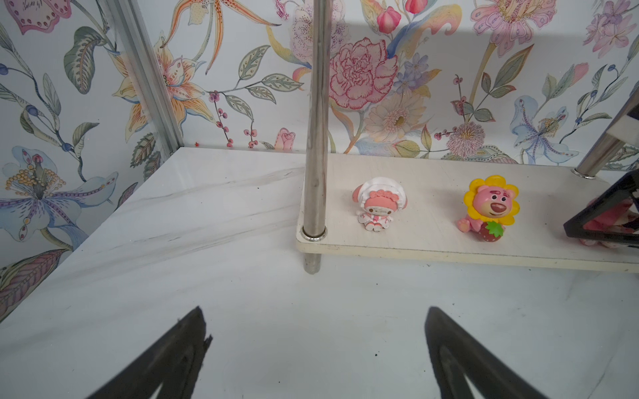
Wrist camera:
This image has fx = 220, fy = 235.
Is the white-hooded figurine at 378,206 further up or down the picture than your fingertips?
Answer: up
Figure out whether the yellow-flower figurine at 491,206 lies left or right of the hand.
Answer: right
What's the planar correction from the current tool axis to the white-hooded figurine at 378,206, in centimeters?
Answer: 6.7 cm to the right / 3.1 cm down
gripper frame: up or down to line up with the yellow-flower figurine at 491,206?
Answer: down
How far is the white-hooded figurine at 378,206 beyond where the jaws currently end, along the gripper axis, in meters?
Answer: 0.146 m
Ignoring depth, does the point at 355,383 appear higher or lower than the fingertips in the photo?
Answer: lower
